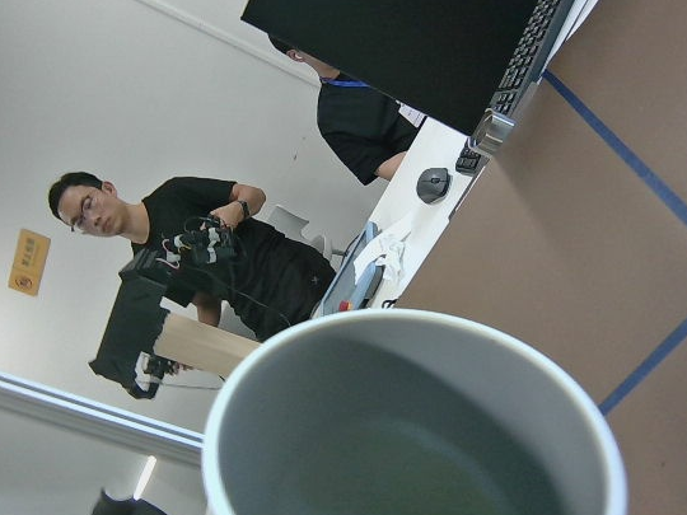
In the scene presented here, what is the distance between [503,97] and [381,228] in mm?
602

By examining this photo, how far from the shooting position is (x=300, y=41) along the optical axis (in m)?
0.674

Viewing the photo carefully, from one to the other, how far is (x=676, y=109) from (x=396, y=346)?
1.345ft

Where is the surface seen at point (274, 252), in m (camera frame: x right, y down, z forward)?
(-0.241, -0.018, 2.041)

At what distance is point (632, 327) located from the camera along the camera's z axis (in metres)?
0.414

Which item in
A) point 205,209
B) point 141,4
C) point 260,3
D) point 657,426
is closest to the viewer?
point 657,426

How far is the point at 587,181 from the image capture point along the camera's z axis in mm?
530

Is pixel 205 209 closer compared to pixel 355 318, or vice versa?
pixel 355 318

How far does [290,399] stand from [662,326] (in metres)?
0.332

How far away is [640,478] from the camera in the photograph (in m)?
0.360

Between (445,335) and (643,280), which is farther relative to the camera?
(643,280)

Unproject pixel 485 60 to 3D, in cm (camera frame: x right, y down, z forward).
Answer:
(17.5, -24.4, 72.3)

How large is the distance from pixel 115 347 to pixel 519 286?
1.396 metres

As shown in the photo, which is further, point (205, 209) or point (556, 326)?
point (205, 209)

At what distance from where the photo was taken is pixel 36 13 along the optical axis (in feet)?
8.191

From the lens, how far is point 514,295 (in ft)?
1.884

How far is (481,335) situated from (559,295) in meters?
0.392

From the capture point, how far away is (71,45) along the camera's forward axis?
2560mm

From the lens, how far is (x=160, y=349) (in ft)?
5.612

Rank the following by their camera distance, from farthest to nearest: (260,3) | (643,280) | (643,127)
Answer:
1. (260,3)
2. (643,127)
3. (643,280)

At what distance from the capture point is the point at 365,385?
157 millimetres

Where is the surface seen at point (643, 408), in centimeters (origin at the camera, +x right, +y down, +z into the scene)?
(19.2, 9.7, 37.8)

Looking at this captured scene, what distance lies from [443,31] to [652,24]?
0.246 metres
